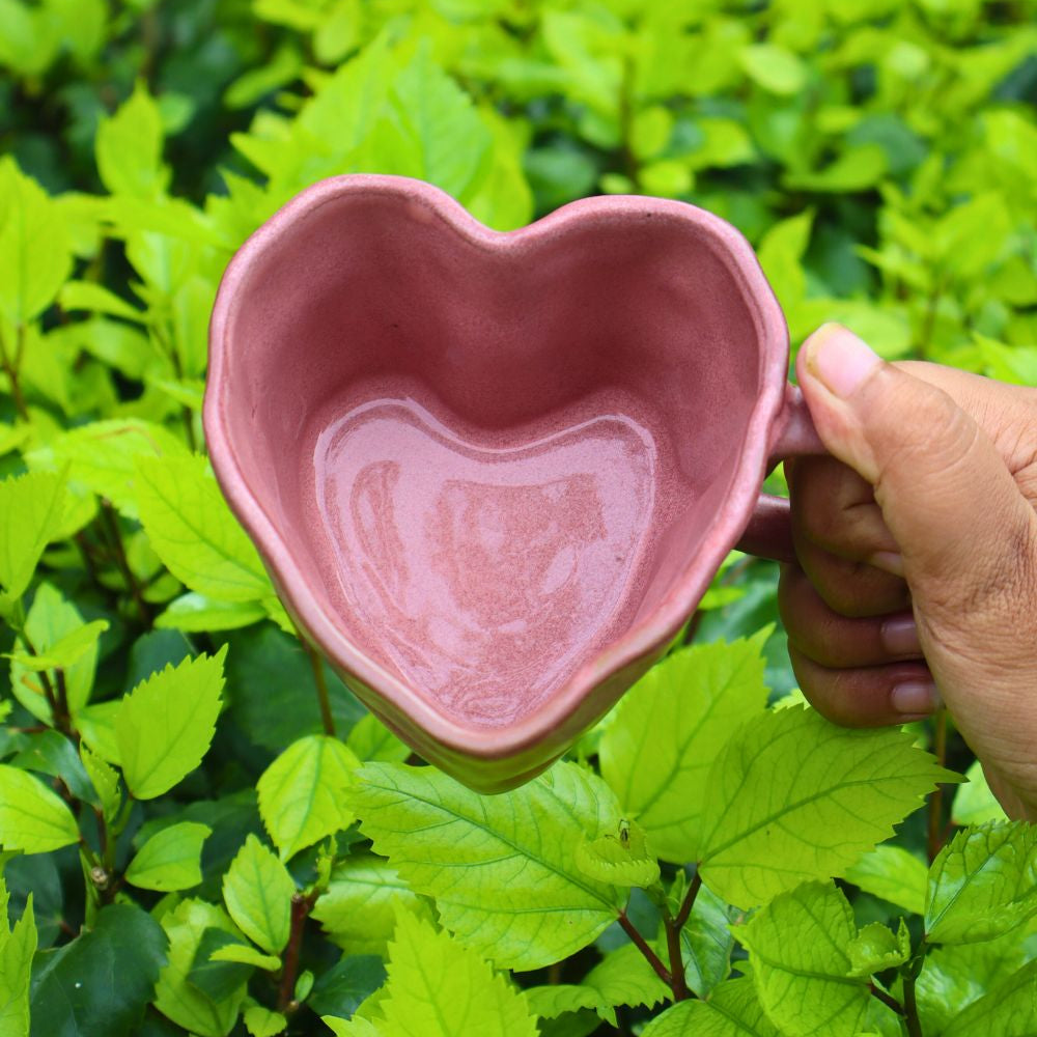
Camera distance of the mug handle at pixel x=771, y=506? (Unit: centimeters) The camera is 33.8 cm from the mug handle at pixel x=771, y=506.
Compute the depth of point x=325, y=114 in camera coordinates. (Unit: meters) That's 0.451 m.
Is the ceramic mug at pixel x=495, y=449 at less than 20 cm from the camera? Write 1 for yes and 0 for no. 0
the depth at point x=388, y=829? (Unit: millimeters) I'd estimate 340 mm.
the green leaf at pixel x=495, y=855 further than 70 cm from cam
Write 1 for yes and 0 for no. 0
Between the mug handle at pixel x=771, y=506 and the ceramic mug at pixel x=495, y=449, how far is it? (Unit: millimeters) Approximately 60 mm.
